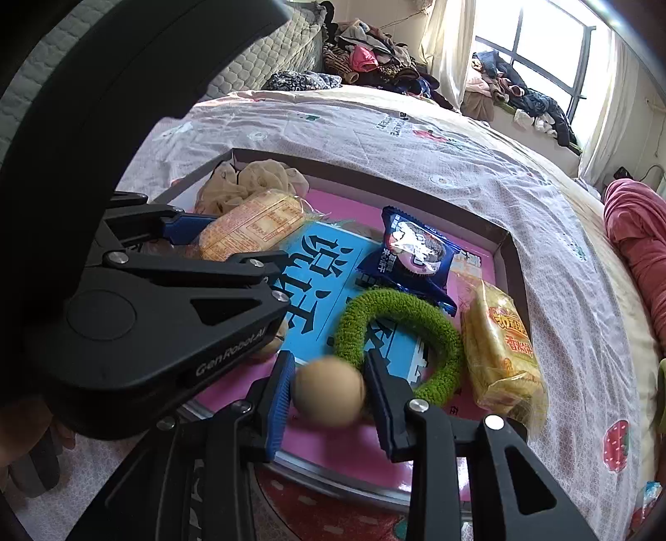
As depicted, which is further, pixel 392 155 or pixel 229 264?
pixel 392 155

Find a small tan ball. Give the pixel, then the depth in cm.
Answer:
(330,390), 9.7 cm

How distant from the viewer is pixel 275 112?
45.1 cm

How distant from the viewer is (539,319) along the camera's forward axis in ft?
0.55

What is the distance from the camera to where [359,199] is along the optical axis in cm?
24.1

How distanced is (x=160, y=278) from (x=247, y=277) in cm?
3.7

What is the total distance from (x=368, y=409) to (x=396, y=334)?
0.187ft

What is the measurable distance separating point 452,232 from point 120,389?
24.9 centimetres

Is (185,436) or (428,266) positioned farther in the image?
(428,266)

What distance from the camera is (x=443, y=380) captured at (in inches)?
4.43

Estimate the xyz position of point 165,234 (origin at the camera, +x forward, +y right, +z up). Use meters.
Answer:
(0.116, -0.089, 0.021)

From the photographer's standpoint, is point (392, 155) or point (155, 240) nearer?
point (155, 240)

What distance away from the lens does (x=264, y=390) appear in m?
0.09

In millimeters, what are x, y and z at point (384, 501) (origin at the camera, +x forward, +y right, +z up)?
(73, 22, -96)

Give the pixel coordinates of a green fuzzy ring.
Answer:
(437, 334)

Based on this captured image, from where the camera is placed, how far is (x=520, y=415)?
0.09 m

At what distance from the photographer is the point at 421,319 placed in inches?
5.54

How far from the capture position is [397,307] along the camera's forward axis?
5.57 inches

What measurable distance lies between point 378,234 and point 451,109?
1950mm
